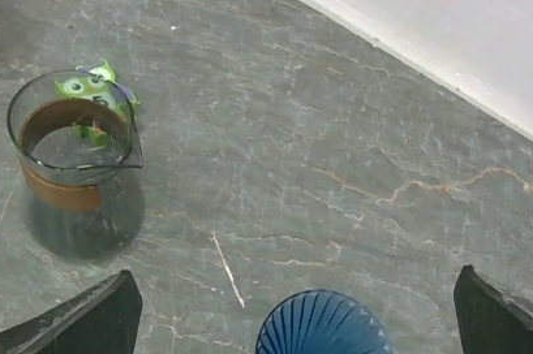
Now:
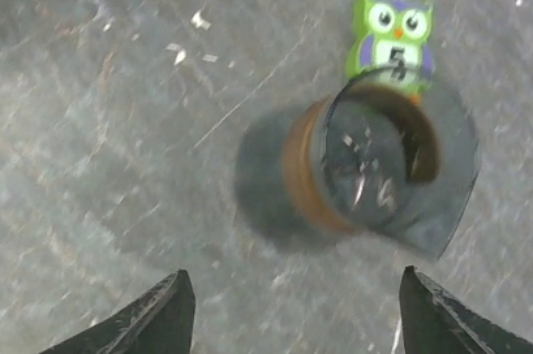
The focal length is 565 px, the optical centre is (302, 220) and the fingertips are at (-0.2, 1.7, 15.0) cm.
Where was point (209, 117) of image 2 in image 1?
out of view
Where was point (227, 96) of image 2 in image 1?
out of view
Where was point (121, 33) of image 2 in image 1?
out of view
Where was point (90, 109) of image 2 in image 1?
out of view
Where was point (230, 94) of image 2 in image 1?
[0, 190]
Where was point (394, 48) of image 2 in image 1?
[93, 98]
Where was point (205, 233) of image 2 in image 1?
[36, 285]
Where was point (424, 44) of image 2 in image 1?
[116, 85]
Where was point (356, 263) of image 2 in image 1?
[164, 241]
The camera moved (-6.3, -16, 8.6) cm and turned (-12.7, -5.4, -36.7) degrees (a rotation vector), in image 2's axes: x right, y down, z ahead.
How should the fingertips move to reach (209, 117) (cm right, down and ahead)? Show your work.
In image 1: out of view, so can't triangulate
Depth ≈ 33.1 cm
Right of the camera = (x - centre x) × depth / focal length = (209 - 302) × 33.1 / 565 = -5.4 cm
Down from the camera = (y - centre y) × depth / focal length = (117 - 220) × 33.1 / 565 = -6.0 cm
Offset = (right, down, depth) - fingertips = (-5.4, -6.0, 33.1) - (-0.2, 1.7, 15.0) = (-5.2, -7.7, 18.1) cm
Would the fingertips close on that exact spot? no
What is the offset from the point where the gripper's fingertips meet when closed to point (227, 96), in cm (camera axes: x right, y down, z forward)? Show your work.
In image 1: out of view, so can't triangulate
Depth ≈ 33.5 cm
Right of the camera = (x - centre x) × depth / focal length = (227 - 302) × 33.5 / 565 = -4.4 cm
Down from the camera = (y - centre y) × depth / focal length = (96 - 220) × 33.5 / 565 = -7.4 cm
Offset = (right, down, depth) - fingertips = (-4.4, -7.4, 33.5) - (-0.2, 1.7, 15.0) = (-4.2, -9.1, 18.5) cm
Would the fingertips close on that exact spot? no
